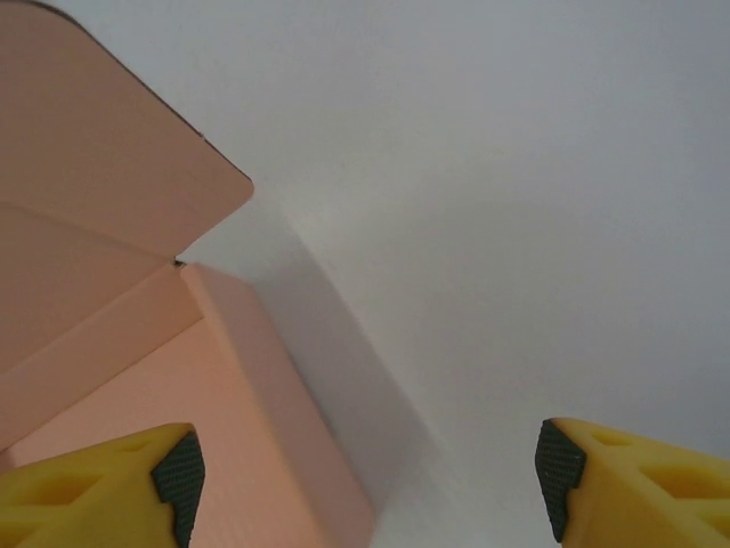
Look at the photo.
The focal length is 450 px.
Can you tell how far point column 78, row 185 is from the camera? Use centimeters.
Somewhere near 8.5 cm.
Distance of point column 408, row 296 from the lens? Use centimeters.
That's 16.5 cm.
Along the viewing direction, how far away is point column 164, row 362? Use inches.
It's 6.8 in away.
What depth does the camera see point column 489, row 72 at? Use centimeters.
Maybe 17.5 cm.
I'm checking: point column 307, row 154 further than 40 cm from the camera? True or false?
false
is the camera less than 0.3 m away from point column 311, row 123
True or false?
true
